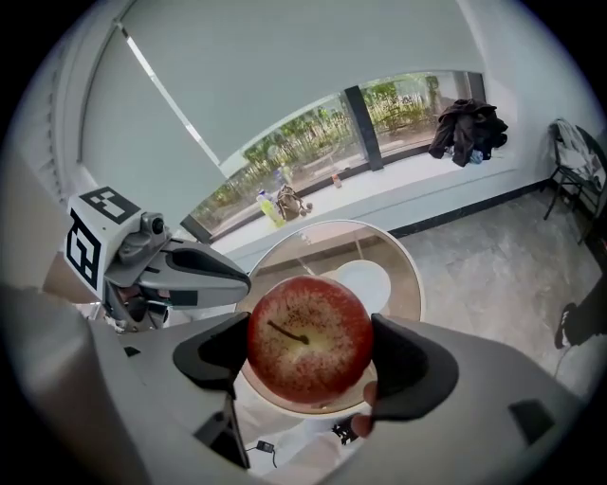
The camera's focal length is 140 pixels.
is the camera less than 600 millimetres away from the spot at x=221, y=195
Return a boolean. False
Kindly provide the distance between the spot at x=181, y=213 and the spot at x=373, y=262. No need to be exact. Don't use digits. One thousand five hundred sixty-six millimetres
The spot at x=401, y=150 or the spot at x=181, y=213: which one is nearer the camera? The spot at x=401, y=150
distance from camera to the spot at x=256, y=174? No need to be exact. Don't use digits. One thousand fifteen millimetres
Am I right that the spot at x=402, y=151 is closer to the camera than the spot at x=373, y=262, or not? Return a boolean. False
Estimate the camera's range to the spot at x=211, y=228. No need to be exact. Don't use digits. One thousand four hundred fifty-five millimetres
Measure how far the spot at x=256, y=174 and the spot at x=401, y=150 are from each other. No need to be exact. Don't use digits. One thousand sixty-five millimetres
